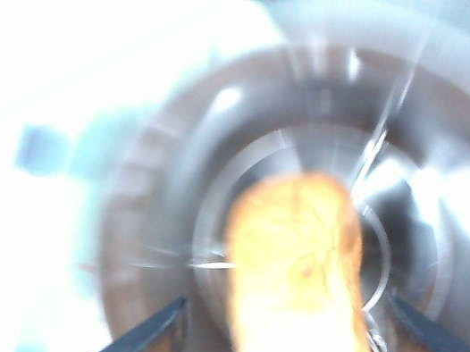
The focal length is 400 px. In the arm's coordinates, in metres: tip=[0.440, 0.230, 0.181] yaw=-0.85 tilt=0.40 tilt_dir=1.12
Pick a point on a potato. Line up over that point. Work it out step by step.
Potato: at (298, 296)
Where the gripper would land: (293, 302)
Offset right in the image ~ 0.002 m
Offset up in the image ~ 0.002 m
Image right, in the arm's axes = (cos(yaw), sin(yaw)) = (cos(-0.85), sin(-0.85)) = (0.660, -0.751)
Image up, in the arm's axes = (-sin(yaw), cos(yaw)) = (0.751, 0.660)
Move = offset right * image right + offset up * image up = 0.002 * (0.660, -0.751) + 0.002 * (0.751, 0.660) = (0.003, 0.000) m
New position = tip + move = (0.440, 0.230) + (0.003, 0.000) = (0.443, 0.230) m
Length of the move = sqrt(0.003**2 + 0.000**2) = 0.003 m
Already lined up (within 0.02 m)? 0.003 < 0.02, so yes
